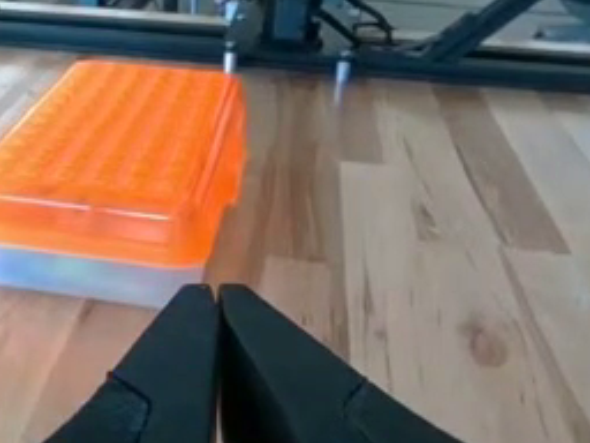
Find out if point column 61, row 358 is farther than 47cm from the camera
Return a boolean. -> false
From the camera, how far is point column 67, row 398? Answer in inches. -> 12.2in
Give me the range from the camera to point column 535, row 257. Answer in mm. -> 457mm
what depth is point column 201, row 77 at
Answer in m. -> 0.496m
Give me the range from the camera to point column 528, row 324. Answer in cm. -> 39.8cm
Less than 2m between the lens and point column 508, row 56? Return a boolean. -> true
